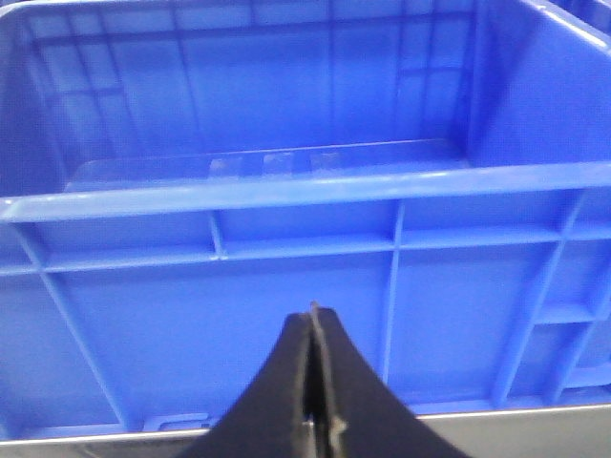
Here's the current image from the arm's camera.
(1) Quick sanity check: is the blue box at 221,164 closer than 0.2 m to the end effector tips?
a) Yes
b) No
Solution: b
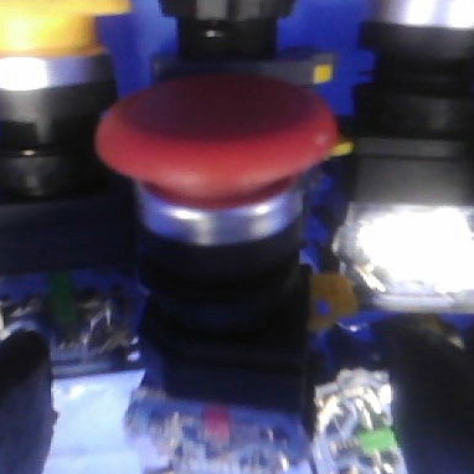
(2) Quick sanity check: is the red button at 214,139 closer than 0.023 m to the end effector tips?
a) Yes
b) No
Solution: b
